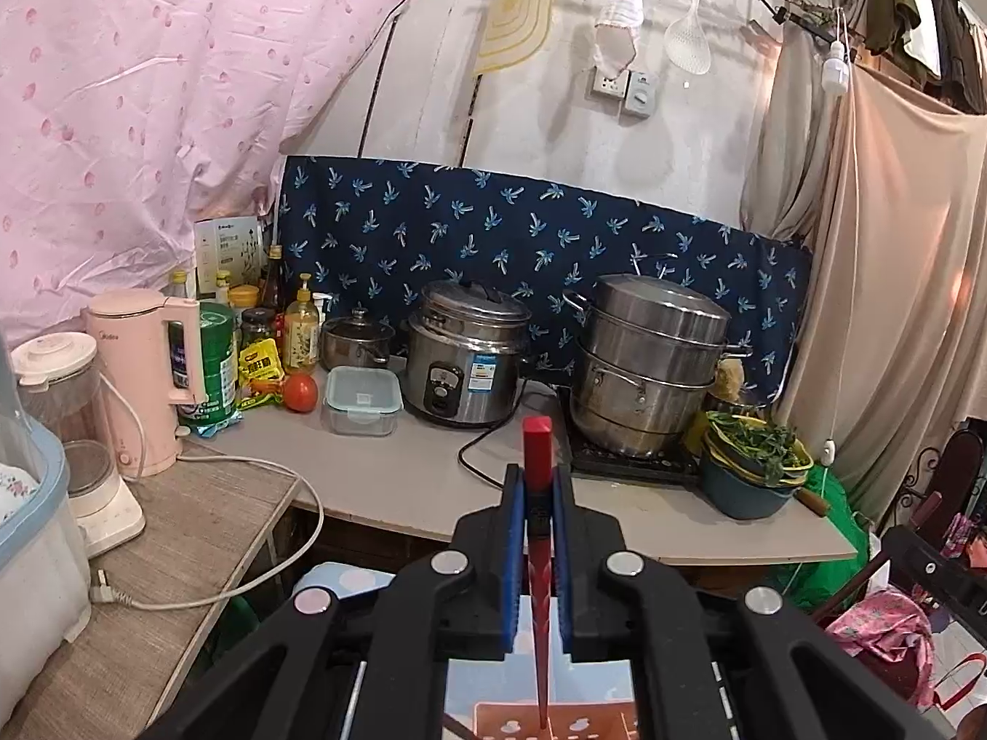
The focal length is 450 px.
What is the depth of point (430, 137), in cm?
105.5
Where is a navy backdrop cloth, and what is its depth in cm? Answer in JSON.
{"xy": [374, 229], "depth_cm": 103.2}
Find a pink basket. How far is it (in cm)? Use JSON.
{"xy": [580, 732], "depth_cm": 28.8}
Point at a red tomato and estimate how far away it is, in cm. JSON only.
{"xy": [301, 394], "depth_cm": 77.7}
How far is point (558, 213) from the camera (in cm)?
103.1
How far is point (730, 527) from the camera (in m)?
0.742
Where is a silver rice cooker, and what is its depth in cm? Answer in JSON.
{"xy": [466, 331], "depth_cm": 83.4}
